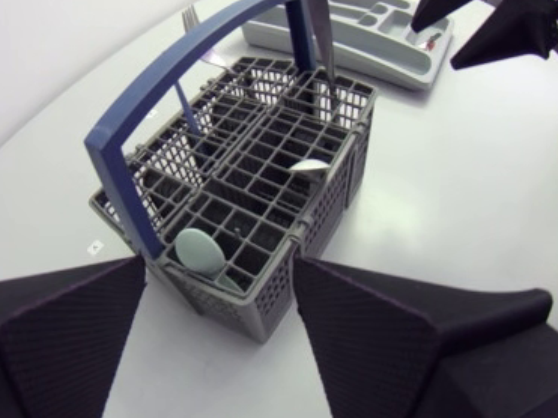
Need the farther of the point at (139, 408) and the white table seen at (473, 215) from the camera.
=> The white table seen at (473, 215).
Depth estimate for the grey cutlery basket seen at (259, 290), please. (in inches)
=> 7.2 inches.
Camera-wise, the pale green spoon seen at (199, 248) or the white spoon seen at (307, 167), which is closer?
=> The pale green spoon.
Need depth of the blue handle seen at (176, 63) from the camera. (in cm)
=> 15.1 centimeters.
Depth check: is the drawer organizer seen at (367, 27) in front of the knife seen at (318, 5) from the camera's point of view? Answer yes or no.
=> No.
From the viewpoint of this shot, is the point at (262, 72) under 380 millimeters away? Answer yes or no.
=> Yes.
